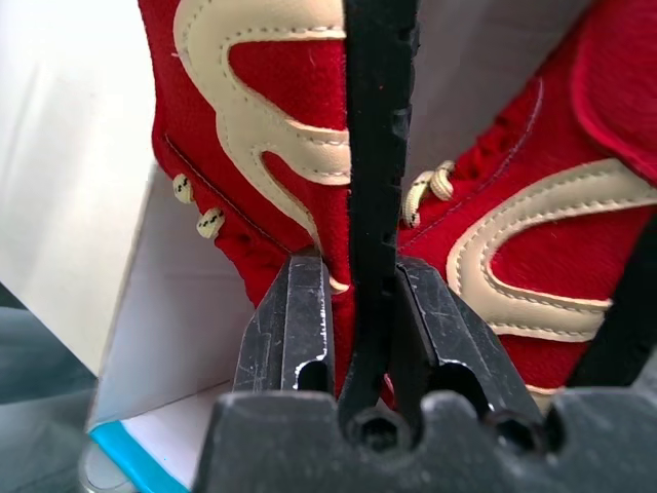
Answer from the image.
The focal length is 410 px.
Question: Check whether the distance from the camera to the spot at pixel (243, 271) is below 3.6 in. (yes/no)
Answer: no

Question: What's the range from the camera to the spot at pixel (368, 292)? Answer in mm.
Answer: 85 mm

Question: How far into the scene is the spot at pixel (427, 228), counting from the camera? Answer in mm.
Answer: 105 mm

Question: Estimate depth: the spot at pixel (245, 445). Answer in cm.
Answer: 4.5 cm

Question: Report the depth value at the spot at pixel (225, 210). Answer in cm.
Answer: 10.8 cm

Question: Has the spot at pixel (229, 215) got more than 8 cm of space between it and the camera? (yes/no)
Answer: yes

